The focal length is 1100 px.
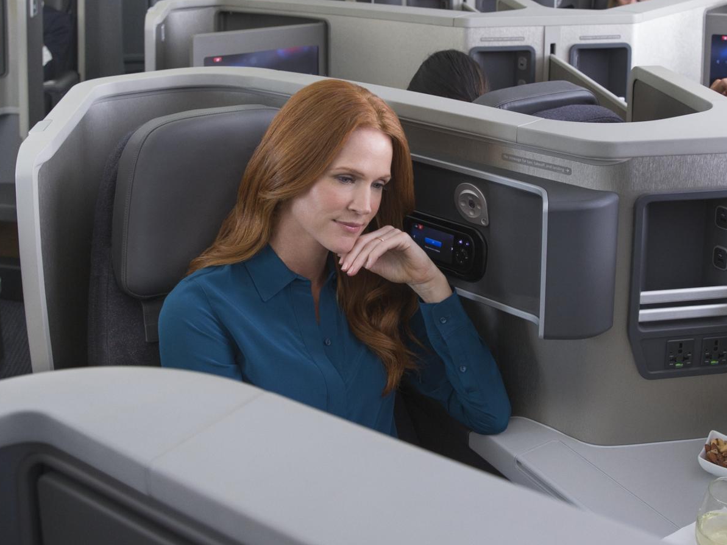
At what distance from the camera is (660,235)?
1.64 meters

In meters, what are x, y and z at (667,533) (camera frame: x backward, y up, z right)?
(-1.54, -0.36, 0.42)

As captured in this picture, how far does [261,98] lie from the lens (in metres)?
2.24

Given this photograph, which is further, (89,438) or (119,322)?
(119,322)

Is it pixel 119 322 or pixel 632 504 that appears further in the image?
pixel 119 322

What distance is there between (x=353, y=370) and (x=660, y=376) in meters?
0.49

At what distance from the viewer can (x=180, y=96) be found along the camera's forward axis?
7.57 feet

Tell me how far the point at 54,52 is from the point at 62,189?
485cm

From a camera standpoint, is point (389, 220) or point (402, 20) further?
point (402, 20)

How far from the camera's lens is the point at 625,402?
1.71m

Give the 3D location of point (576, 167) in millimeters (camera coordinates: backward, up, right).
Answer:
(-1584, 151, 305)

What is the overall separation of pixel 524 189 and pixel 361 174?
261mm

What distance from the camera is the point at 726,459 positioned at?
166 centimetres

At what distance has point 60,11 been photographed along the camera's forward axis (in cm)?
674

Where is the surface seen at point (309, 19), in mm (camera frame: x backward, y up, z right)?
(-3723, 863, -185)

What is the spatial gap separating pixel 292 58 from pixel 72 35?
146 inches

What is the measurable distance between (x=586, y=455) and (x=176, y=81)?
1.15m

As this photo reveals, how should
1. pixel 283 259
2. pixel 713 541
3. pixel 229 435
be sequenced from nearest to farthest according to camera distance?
pixel 229 435
pixel 713 541
pixel 283 259

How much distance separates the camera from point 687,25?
357 cm

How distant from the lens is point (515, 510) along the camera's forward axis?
57 cm

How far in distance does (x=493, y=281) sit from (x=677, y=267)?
0.28 metres

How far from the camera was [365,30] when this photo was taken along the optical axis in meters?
3.44

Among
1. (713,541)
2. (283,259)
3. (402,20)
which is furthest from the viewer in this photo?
(402,20)
